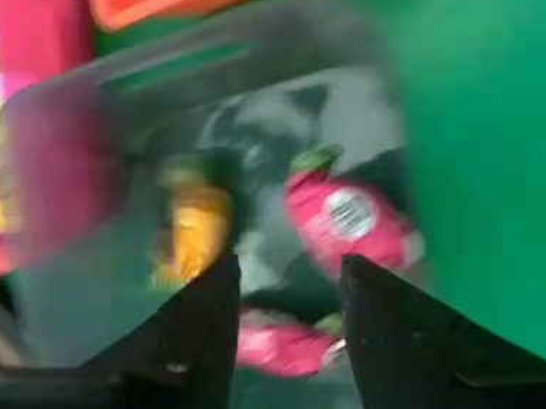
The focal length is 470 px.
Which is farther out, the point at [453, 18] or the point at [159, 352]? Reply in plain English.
The point at [453, 18] is more distant.
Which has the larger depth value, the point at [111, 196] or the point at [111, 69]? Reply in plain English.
It would be the point at [111, 196].
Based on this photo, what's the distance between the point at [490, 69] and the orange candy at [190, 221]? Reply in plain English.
It comes to 13.3 cm.
